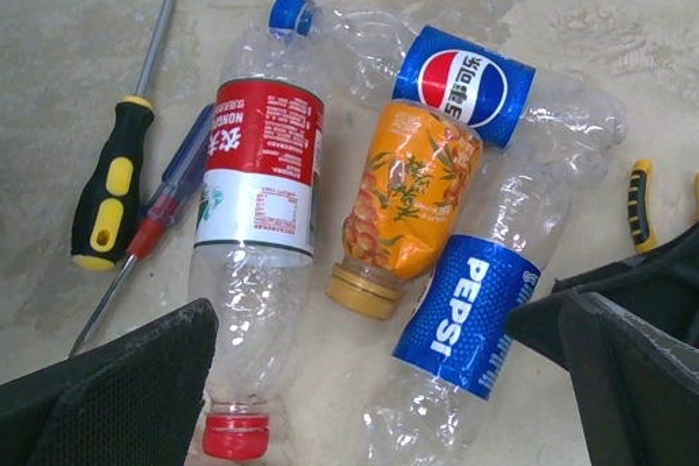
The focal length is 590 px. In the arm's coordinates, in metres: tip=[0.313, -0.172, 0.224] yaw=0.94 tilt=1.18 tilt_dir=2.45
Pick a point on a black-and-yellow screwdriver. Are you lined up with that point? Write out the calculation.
Black-and-yellow screwdriver: pixel (105, 220)
Where the gripper would land if lowered straight down: (356, 363)
Offset right in the image ≈ -0.140 m
Offset up in the image ≈ 0.070 m
Image right, in the arm's axes = (cos(yaw), sin(yaw)) = (cos(0.94), sin(0.94)) = (0.590, 0.808)
Image up, in the arm's axes = (-sin(yaw), cos(yaw)) = (-0.808, 0.590)
Move = offset right × image right + offset up × image up = -0.140 × (0.590, 0.808) + 0.070 × (-0.808, 0.590) = (-0.139, -0.072) m
Target = tip + move = (0.313, -0.172) + (-0.139, -0.072) = (0.174, -0.244) m
Length of the move = √((-0.139)² + (-0.072)²) = 0.157 m
Lined up (within 0.02 m)? 0.157 ≥ 0.02, so no
